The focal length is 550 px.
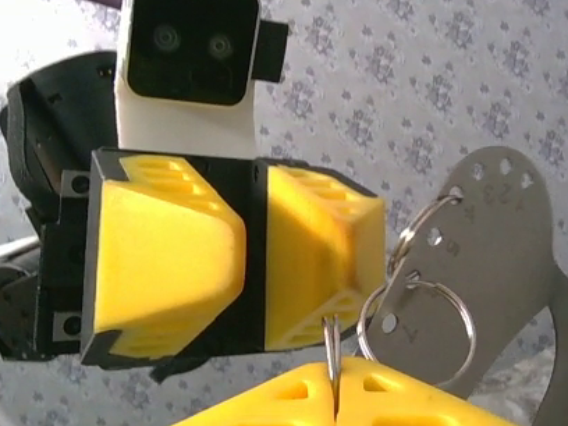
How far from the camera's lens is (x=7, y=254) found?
35.3 cm

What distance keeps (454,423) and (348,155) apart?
65.0cm

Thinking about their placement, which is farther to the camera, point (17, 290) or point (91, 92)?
point (17, 290)

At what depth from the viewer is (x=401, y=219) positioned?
719 mm

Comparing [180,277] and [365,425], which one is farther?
[180,277]

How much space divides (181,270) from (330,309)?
0.041 meters

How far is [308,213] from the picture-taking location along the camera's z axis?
143 millimetres

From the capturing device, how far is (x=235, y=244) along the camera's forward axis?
0.364 feet

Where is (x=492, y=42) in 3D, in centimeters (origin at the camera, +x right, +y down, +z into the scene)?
(27.7, -22.8, 69.3)

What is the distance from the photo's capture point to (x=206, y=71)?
7.61 inches

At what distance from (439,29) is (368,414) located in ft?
2.299

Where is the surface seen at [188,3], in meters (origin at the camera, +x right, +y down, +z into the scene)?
(-0.032, -0.071, 0.183)

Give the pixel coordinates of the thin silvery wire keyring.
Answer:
[332,338]

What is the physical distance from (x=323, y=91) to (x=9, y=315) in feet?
1.617

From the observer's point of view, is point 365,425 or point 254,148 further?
point 254,148

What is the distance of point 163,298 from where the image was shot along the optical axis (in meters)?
0.116

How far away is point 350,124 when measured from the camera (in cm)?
70.3

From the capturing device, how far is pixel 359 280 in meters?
0.124
